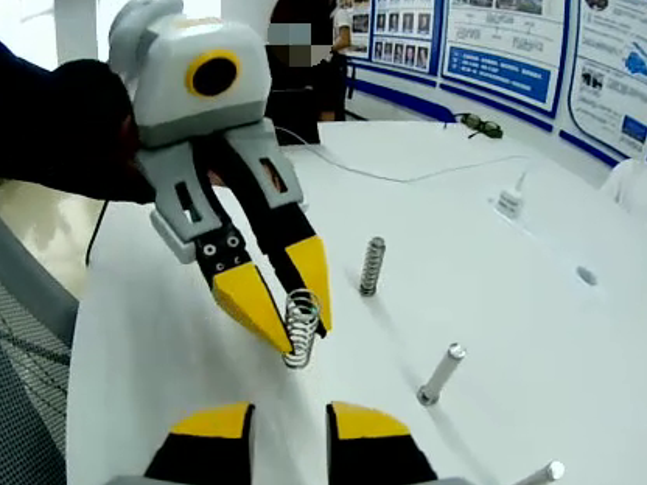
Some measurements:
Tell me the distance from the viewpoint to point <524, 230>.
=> About 43.4 centimeters.
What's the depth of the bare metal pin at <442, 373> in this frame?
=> About 18.9 centimeters.
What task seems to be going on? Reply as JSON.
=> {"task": "placing springs onto upright metal pins"}
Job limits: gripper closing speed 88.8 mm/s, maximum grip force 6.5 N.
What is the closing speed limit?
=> The gripper closing speed limit is 88.8 mm/s.
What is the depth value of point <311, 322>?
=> About 14.5 centimeters.
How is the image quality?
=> The image is somewhat soft, with bright, washed-out areas on the white table and in the background.
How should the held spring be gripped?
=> Grip it lightly and keep it upright so the coils don't bend or slip out.
